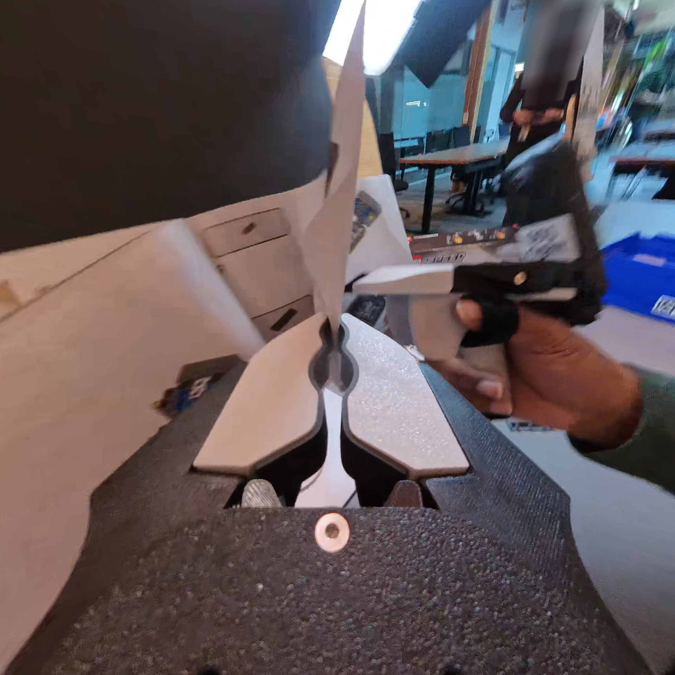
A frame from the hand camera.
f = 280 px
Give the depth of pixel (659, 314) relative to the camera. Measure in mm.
519mm.
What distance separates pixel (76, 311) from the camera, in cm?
11.9cm.
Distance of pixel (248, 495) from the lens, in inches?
2.2in.
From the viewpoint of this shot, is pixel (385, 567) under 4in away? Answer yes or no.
Yes.
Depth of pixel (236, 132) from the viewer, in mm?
174mm.
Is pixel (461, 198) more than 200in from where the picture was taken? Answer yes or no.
No.
